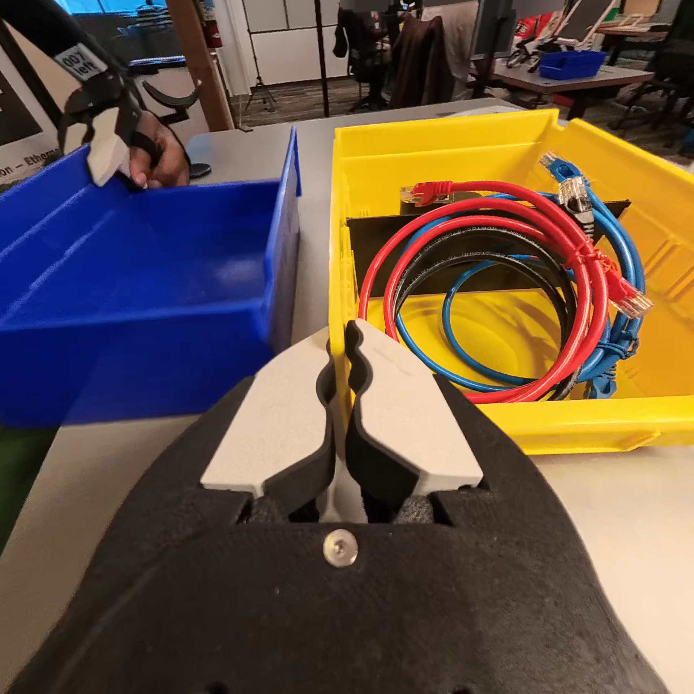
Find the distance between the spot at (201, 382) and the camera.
approx. 0.170 m
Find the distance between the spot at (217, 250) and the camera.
approx. 0.342 m
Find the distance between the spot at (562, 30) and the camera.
approx. 2.046 m
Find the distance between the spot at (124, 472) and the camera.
approx. 0.182 m
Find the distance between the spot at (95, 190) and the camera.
approx. 0.289 m
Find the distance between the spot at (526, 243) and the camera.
approx. 0.187 m
